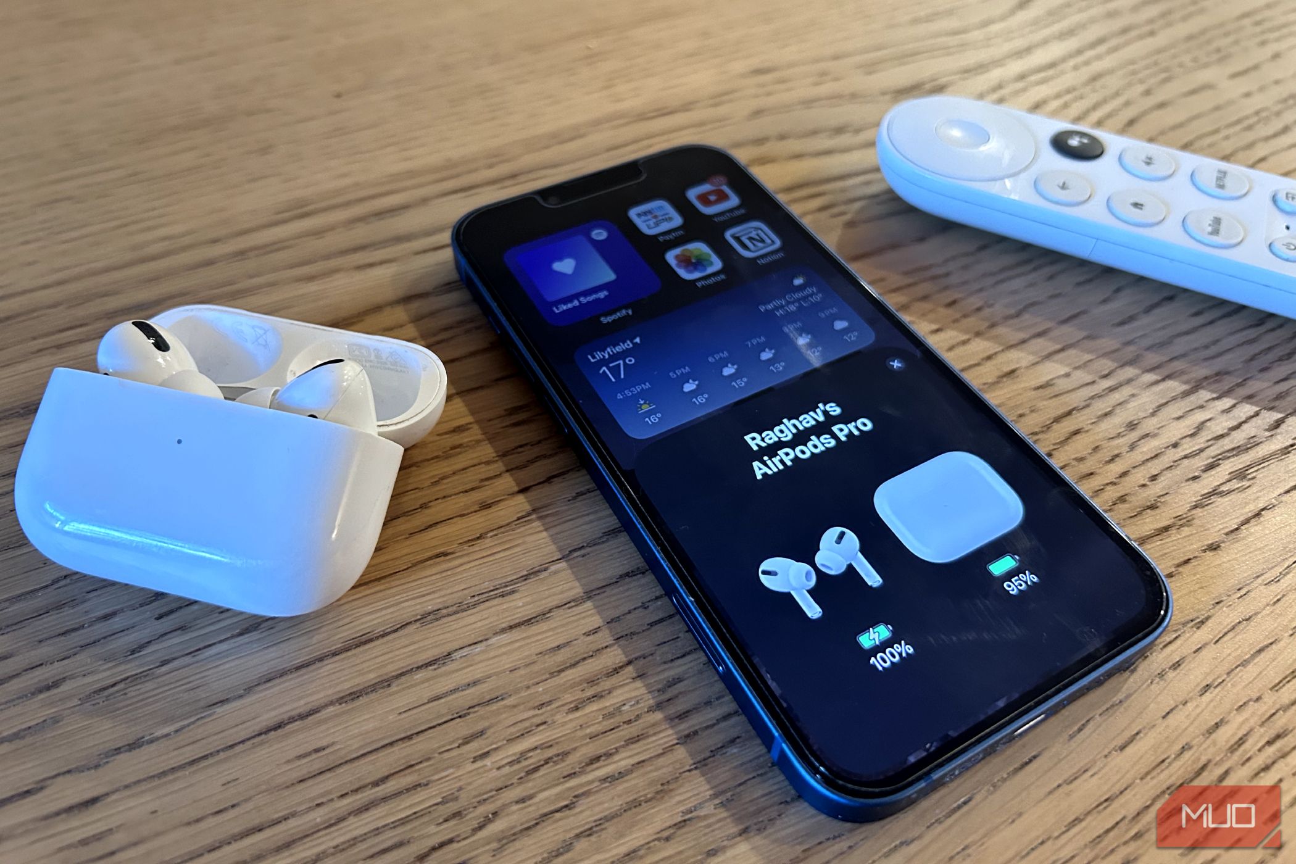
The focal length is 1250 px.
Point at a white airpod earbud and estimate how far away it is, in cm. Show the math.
Location: (152, 359)
Edge pixels: (100, 339), (223, 395)
Size in pixels = √((223 - 100)² + (395 - 339)²) = 135 px
True size ≈ 2.2 cm
Depth = focal length · true size / size in pixels = 1250 · 2.2 / 135 = 20.4 cm
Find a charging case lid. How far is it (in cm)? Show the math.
Location: (305, 348)
Edge pixels: (154, 320), (445, 395)
Size in pixels = √((445 - 154)² + (395 - 320)²) = 301 px
True size ≈ 5.5 cm
Depth = focal length · true size / size in pixels = 1250 · 5.5 / 301 = 22.8 cm
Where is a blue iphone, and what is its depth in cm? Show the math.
Location: (806, 478)
Edge pixels: (537, 193), (1034, 722)
Size in pixels = √((1034 - 537)² + (722 - 193)²) = 726 px
True size ≈ 12.8 cm
Depth = focal length · true size / size in pixels = 1250 · 12.8 / 726 = 22.0 cm
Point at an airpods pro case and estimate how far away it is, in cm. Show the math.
Location: (224, 465)
Edge pixels: (15, 504), (434, 423)
Size in pixels = √((434 - 15)² + (504 - 423)²) = 427 px
True size ≈ 6.8 cm
Depth = focal length · true size / size in pixels = 1250 · 6.8 / 427 = 19.9 cm
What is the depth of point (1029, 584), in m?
0.210
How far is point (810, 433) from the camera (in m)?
0.228
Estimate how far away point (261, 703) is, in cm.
20.1
